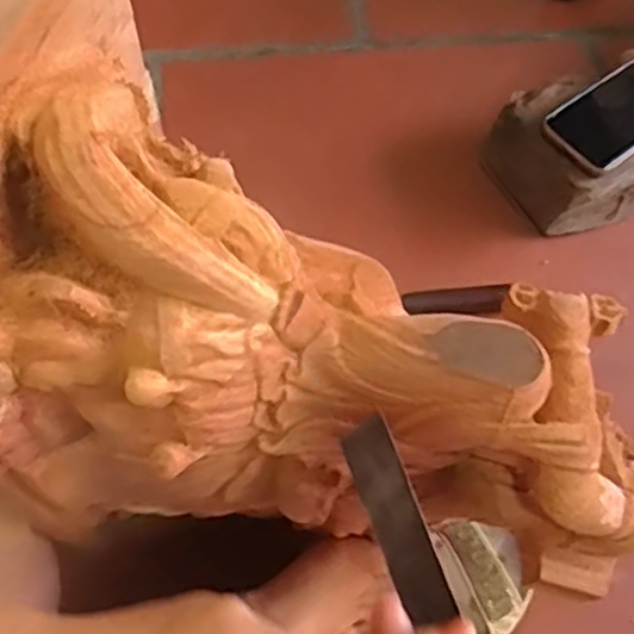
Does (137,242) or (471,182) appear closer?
(137,242)

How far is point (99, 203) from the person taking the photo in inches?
11.59

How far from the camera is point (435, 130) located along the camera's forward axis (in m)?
0.811

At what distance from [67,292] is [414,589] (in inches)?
6.98

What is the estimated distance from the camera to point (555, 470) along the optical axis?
0.358m

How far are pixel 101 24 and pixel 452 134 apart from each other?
0.525 m

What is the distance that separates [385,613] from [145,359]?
0.140 metres

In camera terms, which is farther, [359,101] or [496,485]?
[359,101]

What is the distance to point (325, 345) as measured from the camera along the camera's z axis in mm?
362

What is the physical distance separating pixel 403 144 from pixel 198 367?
537mm

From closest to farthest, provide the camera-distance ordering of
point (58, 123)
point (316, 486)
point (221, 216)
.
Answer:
point (58, 123) → point (221, 216) → point (316, 486)

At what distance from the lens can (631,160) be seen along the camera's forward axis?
676 millimetres

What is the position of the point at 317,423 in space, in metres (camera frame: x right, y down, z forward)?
(0.000, 0.054, 0.389)

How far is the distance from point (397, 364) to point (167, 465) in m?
0.119

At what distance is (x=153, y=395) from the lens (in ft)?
1.069

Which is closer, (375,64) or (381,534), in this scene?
(381,534)

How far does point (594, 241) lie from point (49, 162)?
59.0 cm

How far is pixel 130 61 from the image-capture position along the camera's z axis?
1.300ft

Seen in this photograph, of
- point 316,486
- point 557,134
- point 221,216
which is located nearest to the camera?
point 221,216

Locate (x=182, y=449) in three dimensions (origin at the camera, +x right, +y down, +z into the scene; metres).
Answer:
(-0.064, 0.063, 0.364)

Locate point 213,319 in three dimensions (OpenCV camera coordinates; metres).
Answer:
(-0.045, 0.001, 0.332)

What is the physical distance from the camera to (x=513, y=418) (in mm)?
352

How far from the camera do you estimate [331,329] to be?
14.26 inches
